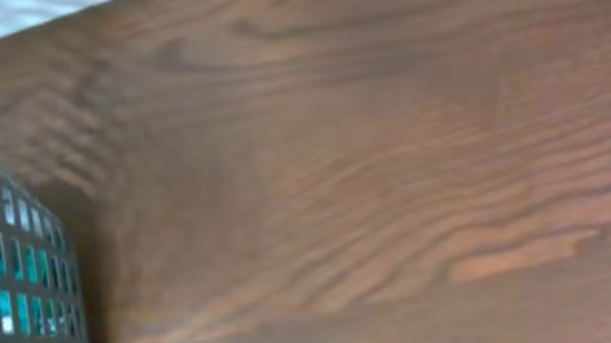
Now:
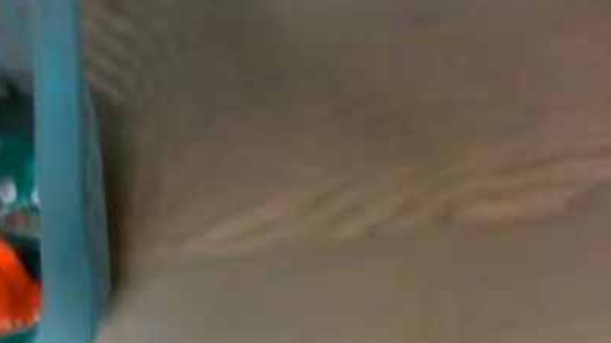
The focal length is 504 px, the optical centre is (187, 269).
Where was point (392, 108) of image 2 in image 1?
[367, 168]
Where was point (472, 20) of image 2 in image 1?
[446, 61]
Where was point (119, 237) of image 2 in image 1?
[106, 331]
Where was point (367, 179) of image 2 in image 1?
[348, 248]
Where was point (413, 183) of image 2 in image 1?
[398, 246]
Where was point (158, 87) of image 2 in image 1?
[128, 175]
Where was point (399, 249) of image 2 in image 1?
[389, 318]
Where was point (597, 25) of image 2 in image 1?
[588, 47]
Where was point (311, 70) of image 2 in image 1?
[279, 138]
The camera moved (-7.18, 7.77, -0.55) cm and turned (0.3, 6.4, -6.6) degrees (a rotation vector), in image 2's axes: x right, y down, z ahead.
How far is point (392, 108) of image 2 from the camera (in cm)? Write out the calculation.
Match in image 1: (367, 168)
Lens distortion: small
Corrected for the turn = (367, 168) rotated by (-0.3, -6.4, 6.6) degrees = (315, 192)
Disparity in y = 192 − 108 = 84 px
Pixels from centre = 192 − 269 = -77 px
Depth = (focal length × move down − pixels from centre × move ahead) ÷ disparity = (504 × 7.77 − (-77) × (-0.55)) ÷ 84 = (3916.08 − 42.35) ÷ 84 = 3873.73 ÷ 84 = 46.1 cm
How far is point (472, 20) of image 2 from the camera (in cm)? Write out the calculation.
Match in image 1: (446, 61)
Lens distortion: small
Corrected for the turn = (446, 61) rotated by (-0.3, -6.4, 6.6) degrees = (399, 101)
Disparity in y = 101 − 20 = 81 px
Pixels from centre = 101 − 269 = -168 px
Depth = (focal length × move down − pixels from centre × move ahead) ÷ disparity = (504 × 7.77 − (-168) × (-0.55)) ÷ 81 = (3916.08 − 92.4) ÷ 81 = 3823.68 ÷ 81 = 47.2 cm
